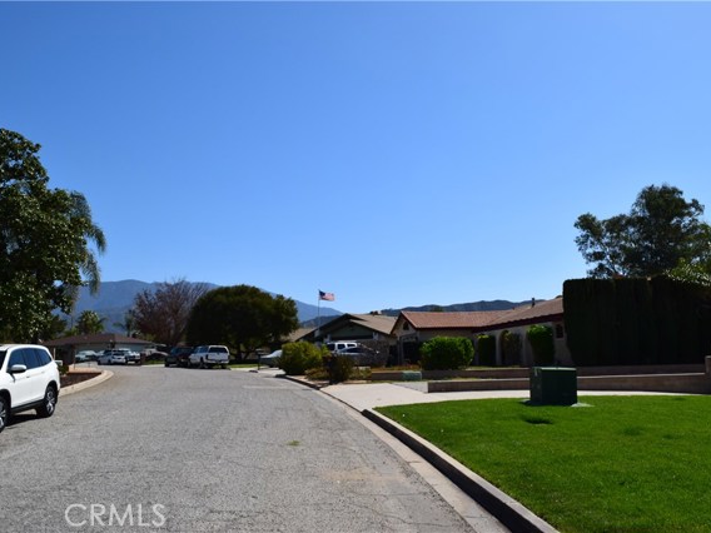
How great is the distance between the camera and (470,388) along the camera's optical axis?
24903 mm

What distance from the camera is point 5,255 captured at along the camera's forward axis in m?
23.3

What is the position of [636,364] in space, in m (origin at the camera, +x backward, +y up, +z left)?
(-32.72, -4.43, -12.67)

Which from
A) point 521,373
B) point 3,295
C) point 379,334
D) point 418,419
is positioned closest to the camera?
point 418,419

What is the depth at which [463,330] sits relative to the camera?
162 ft

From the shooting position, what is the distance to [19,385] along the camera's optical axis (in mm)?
15544

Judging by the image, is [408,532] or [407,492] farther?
[407,492]

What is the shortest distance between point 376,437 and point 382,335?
47.2m

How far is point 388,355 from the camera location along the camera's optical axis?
4331 cm

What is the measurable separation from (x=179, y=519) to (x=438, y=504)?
2831mm

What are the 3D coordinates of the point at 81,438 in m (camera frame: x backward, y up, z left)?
(-13.14, -3.07, 4.87)

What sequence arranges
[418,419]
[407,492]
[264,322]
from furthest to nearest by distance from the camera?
[264,322]
[418,419]
[407,492]

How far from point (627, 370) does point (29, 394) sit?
23.9 metres

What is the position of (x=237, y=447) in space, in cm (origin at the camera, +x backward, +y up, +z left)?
(-1191, -293, 192)

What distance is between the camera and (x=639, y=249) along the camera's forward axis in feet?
191

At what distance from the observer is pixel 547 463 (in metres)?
9.21

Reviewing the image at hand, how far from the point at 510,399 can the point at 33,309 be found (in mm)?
14912

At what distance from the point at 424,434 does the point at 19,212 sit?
15945 millimetres

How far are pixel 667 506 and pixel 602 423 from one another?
6292 mm

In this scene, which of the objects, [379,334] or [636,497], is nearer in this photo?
[636,497]

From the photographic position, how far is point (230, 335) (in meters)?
73.4

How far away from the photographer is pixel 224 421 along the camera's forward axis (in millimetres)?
15966

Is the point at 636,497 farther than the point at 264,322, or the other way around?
the point at 264,322
